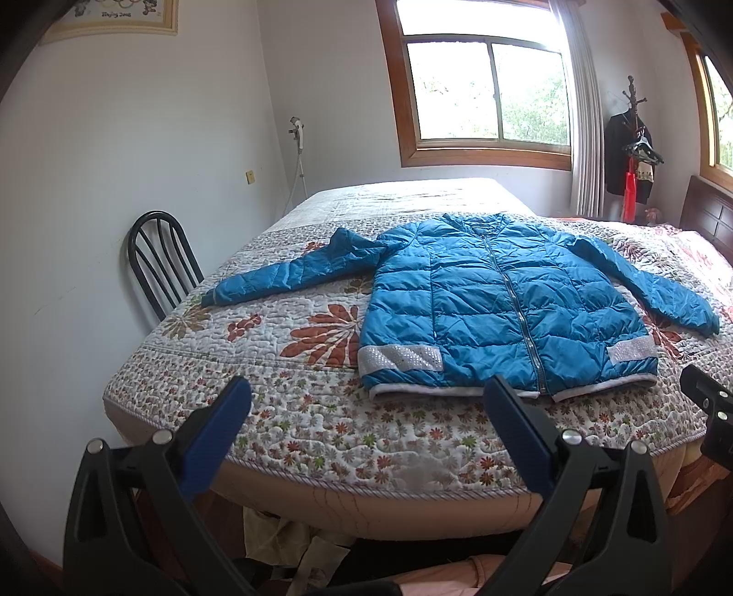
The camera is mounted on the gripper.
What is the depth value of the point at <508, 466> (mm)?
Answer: 200 mm
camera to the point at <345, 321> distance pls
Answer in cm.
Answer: 43.4 cm
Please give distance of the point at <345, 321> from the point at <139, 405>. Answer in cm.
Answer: 38.1 cm
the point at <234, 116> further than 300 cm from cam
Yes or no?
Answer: no
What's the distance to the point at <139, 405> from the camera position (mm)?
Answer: 324 mm
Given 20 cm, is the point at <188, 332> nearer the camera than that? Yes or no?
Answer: no
